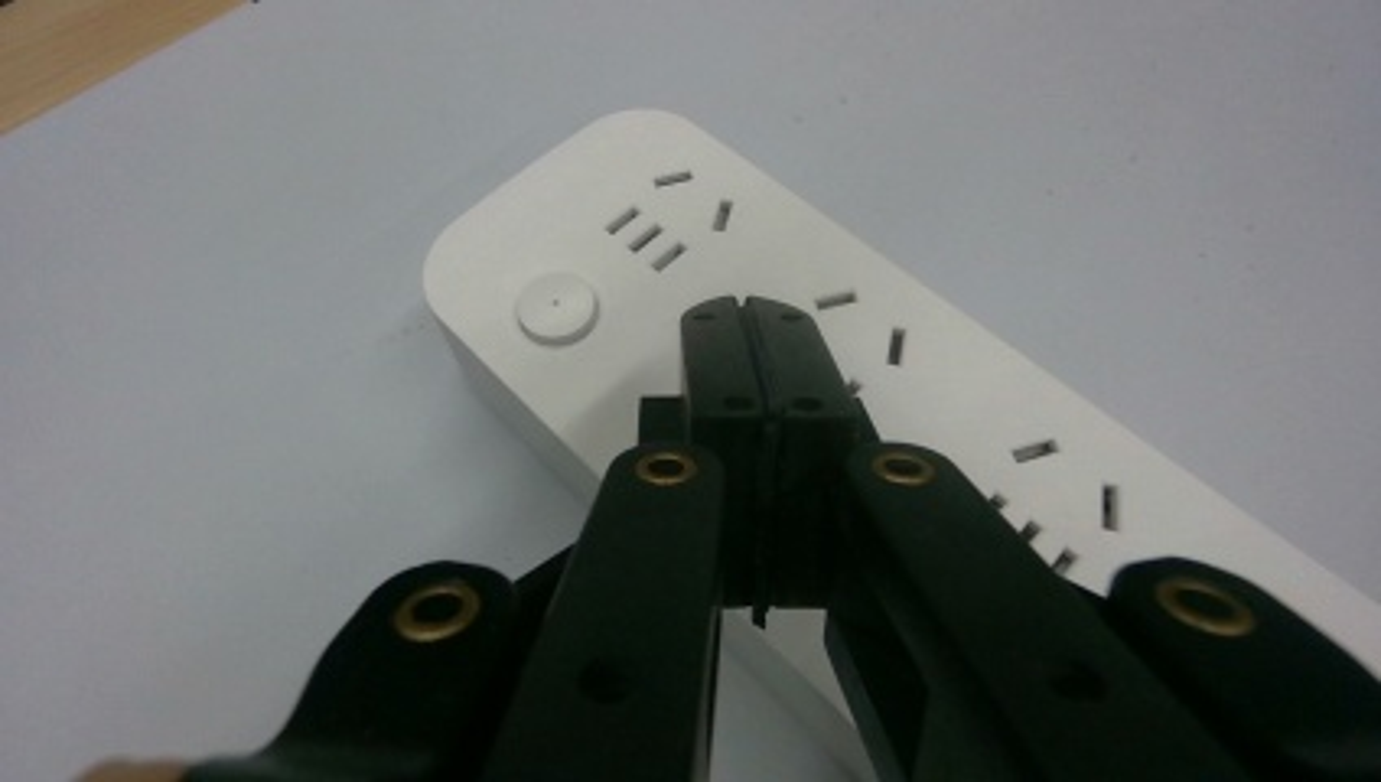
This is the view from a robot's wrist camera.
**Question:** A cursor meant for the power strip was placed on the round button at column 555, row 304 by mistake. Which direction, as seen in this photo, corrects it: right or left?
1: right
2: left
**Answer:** 1: right

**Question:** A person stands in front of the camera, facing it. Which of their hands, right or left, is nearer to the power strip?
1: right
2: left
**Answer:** 2: left

